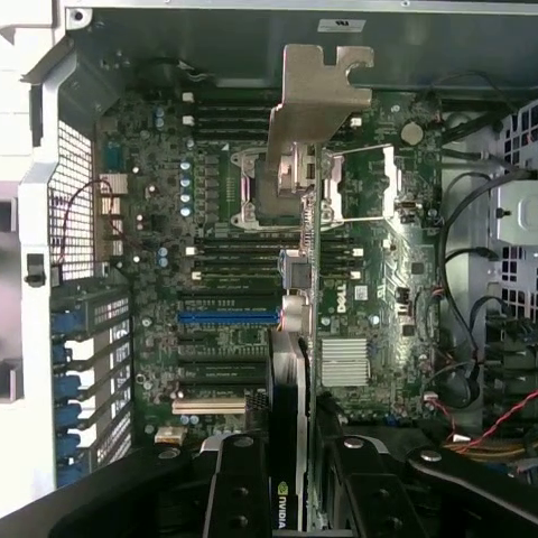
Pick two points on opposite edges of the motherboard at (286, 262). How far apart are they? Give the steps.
Actual size ≈ 29.1 cm
Edge pixels: (117, 268), (434, 257)
Apparent size = √((434 - 117)² + (268 - 257)²) = 317 px
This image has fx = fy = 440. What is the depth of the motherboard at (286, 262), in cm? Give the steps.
Distance = focal length × actual size / apparent size = 440 × 29.1 / 317 = 40.4 cm
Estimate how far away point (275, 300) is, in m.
0.405
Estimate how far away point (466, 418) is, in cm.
40.7
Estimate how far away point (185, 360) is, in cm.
40.6
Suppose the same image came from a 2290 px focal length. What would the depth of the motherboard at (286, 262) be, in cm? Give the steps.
Distance = focal length × actual size / apparent size = 2290 × 29.1 / 317 = 210.2 cm
